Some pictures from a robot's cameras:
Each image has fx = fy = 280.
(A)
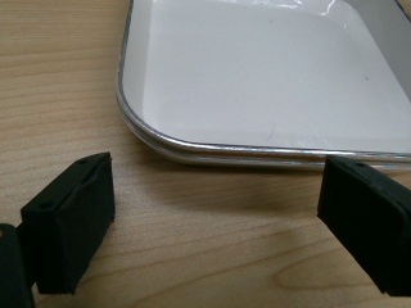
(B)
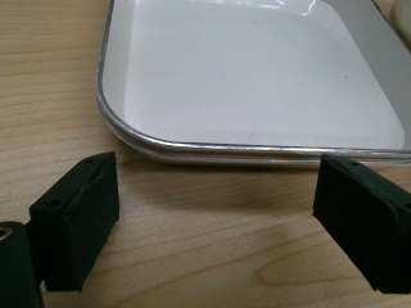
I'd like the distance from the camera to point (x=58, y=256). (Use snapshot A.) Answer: The camera sees point (x=58, y=256) at a depth of 59 mm.
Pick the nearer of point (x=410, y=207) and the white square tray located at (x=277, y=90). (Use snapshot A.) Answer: From the camera's viewpoint, the closer of point (x=410, y=207) and the white square tray located at (x=277, y=90) is point (x=410, y=207).
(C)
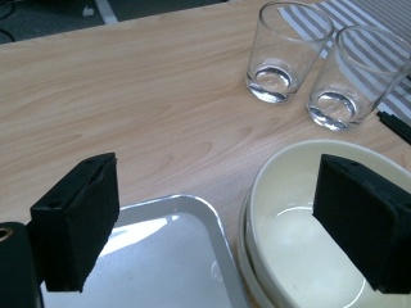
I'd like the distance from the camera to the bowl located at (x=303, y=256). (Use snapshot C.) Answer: The bowl located at (x=303, y=256) lies at roughly 203 mm from the camera.
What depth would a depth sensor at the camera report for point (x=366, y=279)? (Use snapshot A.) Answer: The camera is separated from point (x=366, y=279) by 105 mm.
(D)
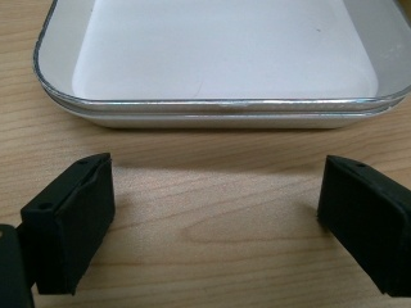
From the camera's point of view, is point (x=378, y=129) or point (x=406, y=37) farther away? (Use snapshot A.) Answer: When point (x=406, y=37) and point (x=378, y=129) are compared by camera distance, the farther is point (x=406, y=37).
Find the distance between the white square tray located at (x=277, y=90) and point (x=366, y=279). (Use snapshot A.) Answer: The estimated distance from point (x=366, y=279) to the white square tray located at (x=277, y=90) is 88 mm.
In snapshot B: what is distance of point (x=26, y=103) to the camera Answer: The distance between the camera and point (x=26, y=103) comes out to 118 mm.
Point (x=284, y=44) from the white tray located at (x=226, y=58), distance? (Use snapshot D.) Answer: Point (x=284, y=44) and the white tray located at (x=226, y=58) are 31 mm apart.
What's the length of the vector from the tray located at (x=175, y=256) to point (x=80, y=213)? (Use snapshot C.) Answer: Between the tray located at (x=175, y=256) and point (x=80, y=213), the distance is 158 mm.
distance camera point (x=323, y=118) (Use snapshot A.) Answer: Point (x=323, y=118) appears at a camera distance of 134 mm.
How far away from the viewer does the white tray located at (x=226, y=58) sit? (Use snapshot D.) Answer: The distance between the lens and the white tray located at (x=226, y=58) is 133 mm.
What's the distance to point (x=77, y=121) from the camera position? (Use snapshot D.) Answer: The distance from the camera to point (x=77, y=121) is 120 mm.
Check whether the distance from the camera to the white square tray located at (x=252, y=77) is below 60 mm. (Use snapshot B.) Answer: Nope
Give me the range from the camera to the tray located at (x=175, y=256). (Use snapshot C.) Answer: The tray located at (x=175, y=256) has a depth from the camera of 213 mm.
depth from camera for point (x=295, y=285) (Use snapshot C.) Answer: The picture puts point (x=295, y=285) at a depth of 189 mm.
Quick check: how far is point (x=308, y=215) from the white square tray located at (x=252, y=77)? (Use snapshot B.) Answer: The white square tray located at (x=252, y=77) lies at a distance from point (x=308, y=215) of about 73 mm.
